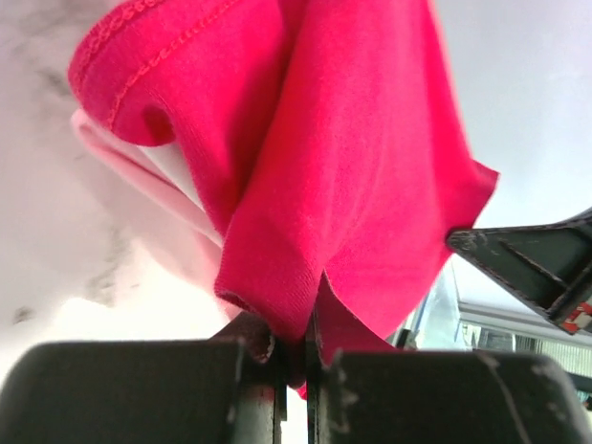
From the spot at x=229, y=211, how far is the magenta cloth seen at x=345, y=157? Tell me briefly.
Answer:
I'd say 4.7 centimetres.
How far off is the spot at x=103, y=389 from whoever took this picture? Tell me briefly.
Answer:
3.1 centimetres from the camera.
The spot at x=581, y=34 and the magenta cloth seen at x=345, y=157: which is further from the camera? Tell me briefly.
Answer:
The more distant is the spot at x=581, y=34.
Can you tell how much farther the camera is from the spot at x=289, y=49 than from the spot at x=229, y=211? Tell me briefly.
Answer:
Roughly 2.4 centimetres farther from the camera.
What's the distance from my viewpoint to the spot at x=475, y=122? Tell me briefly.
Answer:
45.0 centimetres.
